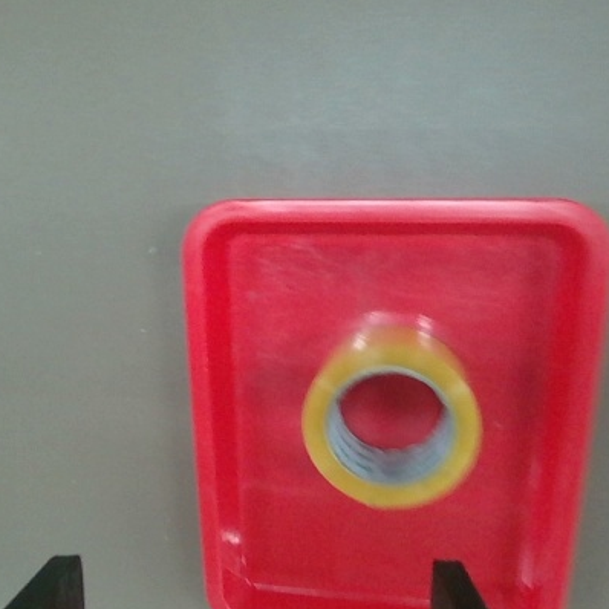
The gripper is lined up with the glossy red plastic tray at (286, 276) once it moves 0.3 cm to the right and 8.8 cm up.
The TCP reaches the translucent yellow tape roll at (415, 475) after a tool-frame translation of 8.8 cm to the right, 4.3 cm down and 22.3 cm forward.
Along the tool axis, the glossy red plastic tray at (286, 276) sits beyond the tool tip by 25.5 cm.
